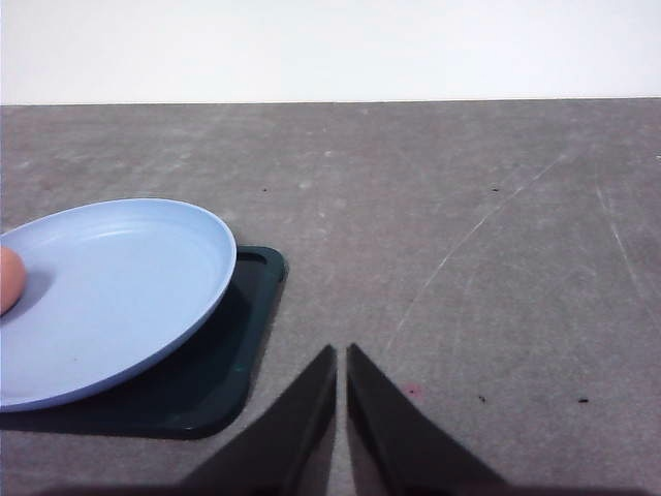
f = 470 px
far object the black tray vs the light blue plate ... The light blue plate.
